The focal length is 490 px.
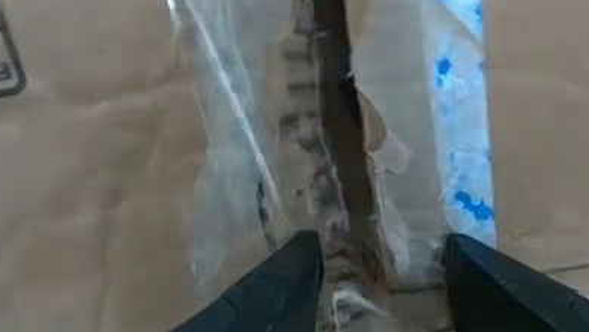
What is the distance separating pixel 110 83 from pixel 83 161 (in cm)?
2.0

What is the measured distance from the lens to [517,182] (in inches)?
4.78

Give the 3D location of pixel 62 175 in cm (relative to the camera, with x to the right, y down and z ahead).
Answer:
(-5.4, 0.2, 11.8)

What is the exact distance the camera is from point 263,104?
0.392 feet

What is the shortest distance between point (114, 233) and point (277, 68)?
0.06 meters

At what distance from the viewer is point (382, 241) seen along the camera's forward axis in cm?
10.8

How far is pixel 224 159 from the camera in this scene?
0.12 meters

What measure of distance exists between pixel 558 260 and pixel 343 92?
0.07 meters

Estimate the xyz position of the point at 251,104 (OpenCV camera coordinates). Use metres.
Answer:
(-0.010, -0.015, 0.120)

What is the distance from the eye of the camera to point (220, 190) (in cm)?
11.9

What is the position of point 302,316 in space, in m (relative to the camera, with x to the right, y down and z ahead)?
(0.002, 0.026, 0.083)

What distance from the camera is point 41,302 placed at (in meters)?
0.12

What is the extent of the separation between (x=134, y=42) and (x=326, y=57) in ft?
0.15

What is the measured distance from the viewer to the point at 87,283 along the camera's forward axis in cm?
11.7

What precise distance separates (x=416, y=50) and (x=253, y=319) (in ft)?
0.25

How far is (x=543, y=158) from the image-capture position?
0.12 m

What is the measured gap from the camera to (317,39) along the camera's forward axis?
0.12 m

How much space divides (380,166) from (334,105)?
2.0cm
